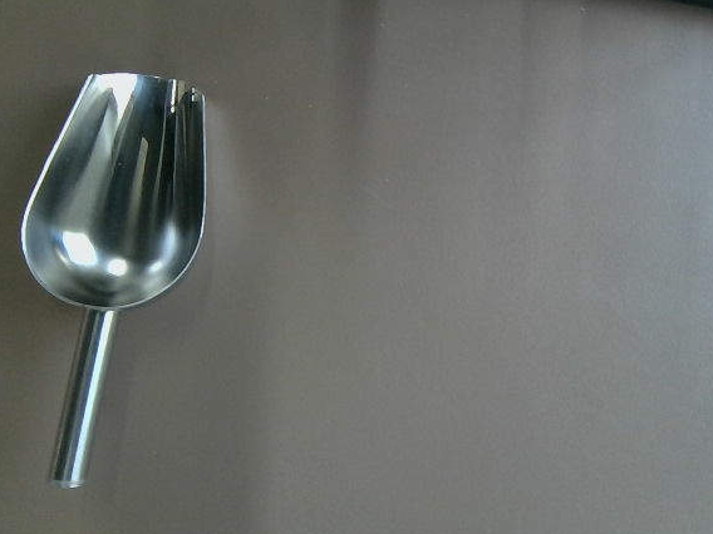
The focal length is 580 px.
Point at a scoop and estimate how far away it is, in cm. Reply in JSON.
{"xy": [117, 232], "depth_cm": 34.9}
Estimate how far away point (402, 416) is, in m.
0.376
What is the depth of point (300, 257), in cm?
37.3
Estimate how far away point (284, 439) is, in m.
0.369
